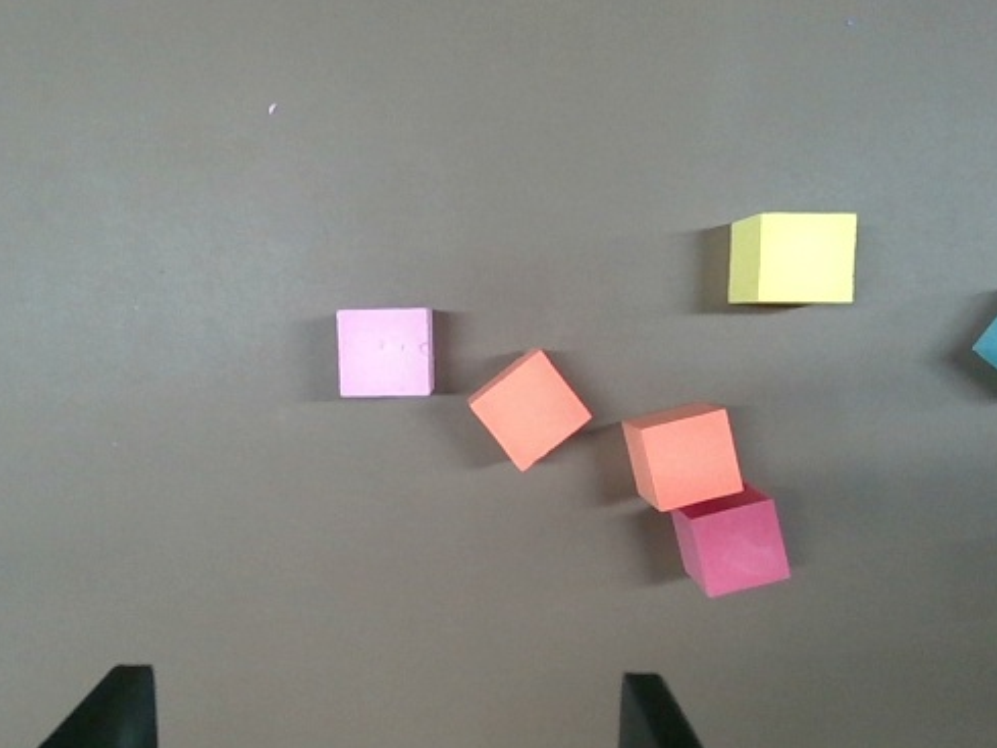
If a horizontal line sweeps down the photo from its top edge, which would it touch first, the red block at column 728, row 541 or the pink block at column 388, row 351? Format: JSON
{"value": "the pink block"}
If air were blown at the red block at column 728, row 541 from the outside inward toward the photo's middle, which way would the red block at column 728, row 541 be pushed, right or left? Format: JSON
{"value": "left"}
Facing the camera, which way do I nudge the pink block at column 388, row 351 so it gets nearer the red block at column 728, row 541, my right or left? Format: JSON
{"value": "left"}
